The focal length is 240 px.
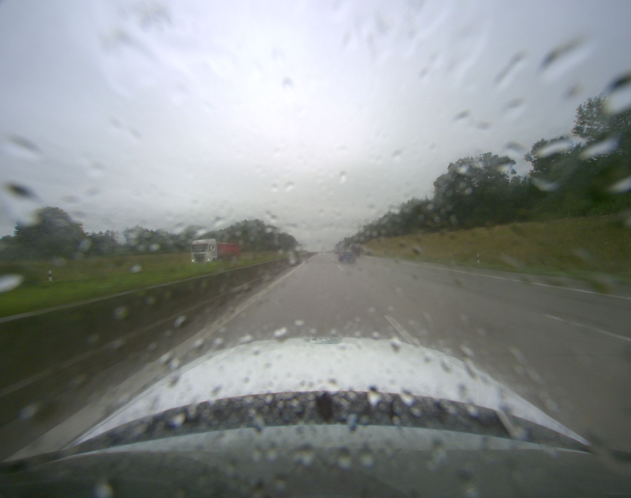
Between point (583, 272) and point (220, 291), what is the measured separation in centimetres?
1618

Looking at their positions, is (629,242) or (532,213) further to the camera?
(532,213)

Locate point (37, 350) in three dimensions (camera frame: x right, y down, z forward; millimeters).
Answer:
(-2960, 1064, 2471)

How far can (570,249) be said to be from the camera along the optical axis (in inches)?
640

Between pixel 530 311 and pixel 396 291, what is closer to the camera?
pixel 530 311

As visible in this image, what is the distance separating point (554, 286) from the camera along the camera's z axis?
29.6 feet

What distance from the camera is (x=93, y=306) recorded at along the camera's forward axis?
326cm

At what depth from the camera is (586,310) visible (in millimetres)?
5653

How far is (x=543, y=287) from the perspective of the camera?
356 inches

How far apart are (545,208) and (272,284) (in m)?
58.8

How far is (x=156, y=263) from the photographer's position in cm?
3849

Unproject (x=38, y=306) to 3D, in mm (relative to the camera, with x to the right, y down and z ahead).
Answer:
(-3266, 678, 2737)

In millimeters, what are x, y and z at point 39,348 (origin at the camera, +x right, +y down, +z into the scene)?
(-2965, 1053, 2498)

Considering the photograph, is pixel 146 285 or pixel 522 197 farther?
pixel 522 197

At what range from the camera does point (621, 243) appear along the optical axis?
550 inches

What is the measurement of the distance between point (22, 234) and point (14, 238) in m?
0.90

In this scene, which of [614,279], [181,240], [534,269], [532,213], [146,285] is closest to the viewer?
[146,285]

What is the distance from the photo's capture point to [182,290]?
5092 millimetres

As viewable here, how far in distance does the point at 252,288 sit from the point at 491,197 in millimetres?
68650

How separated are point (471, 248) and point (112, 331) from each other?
1175 inches

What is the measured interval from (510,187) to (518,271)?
67819 mm

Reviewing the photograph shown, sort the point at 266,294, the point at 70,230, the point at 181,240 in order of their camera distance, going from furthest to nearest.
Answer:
the point at 181,240 > the point at 70,230 > the point at 266,294

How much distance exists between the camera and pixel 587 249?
15.5m
